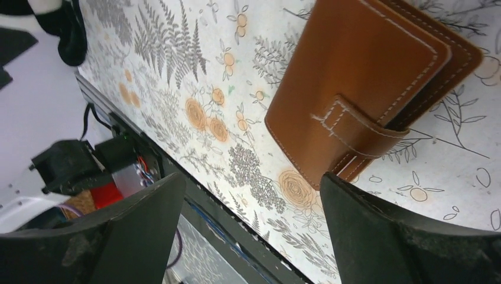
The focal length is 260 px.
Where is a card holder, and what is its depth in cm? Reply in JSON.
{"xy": [380, 61], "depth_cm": 10.8}
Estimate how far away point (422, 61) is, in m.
0.10
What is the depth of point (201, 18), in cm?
22.4
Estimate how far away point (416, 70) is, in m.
0.10
